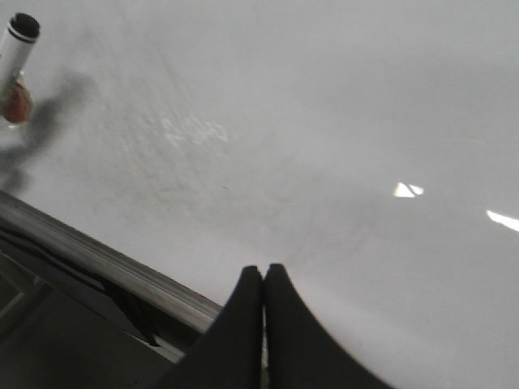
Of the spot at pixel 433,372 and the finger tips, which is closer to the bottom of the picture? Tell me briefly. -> The spot at pixel 433,372 is closer to the bottom edge than the finger tips.
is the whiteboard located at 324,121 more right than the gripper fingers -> yes
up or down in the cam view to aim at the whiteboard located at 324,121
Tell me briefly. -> That's a move up.
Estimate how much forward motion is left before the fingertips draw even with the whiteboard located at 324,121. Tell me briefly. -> Something like 10.7 centimetres.
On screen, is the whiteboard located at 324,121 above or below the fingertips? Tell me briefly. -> In the picture, the whiteboard located at 324,121 is above the fingertips.
